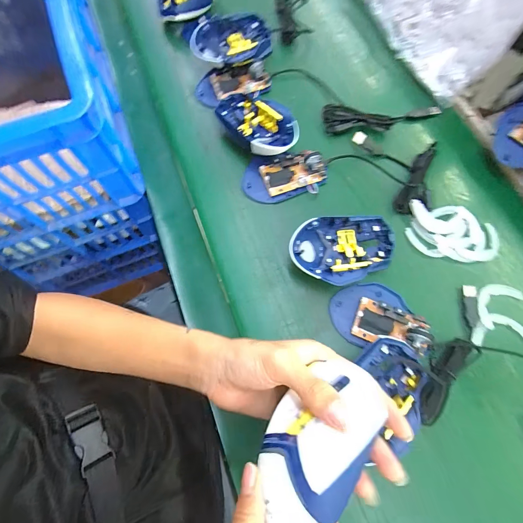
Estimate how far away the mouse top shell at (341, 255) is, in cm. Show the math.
Edge pixels: (288, 247), (394, 247)
Actual size: about 12.0 cm
Size in the image = 394 - 288 = 106 px
Focal length: about 310 px
Depth = focal length * actual size / size in the image = 310 * 12.0 / 106 = 35.1 cm
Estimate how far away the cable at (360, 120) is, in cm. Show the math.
Edge pixels: (321, 112), (442, 112)
Actual size: about 16.8 cm
Size in the image = 442 - 321 = 121 px
Depth = focal length * actual size / size in the image = 310 * 16.8 / 121 = 43.0 cm
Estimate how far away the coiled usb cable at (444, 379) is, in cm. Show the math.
Edge pixels: (474, 344), (422, 424)
Actual size: about 9.6 cm
Size in the image = sqrt((474 - 422)^2 + (424 - 344)^2) = 95 px
Depth = focal length * actual size / size in the image = 310 * 9.6 / 95 = 31.3 cm
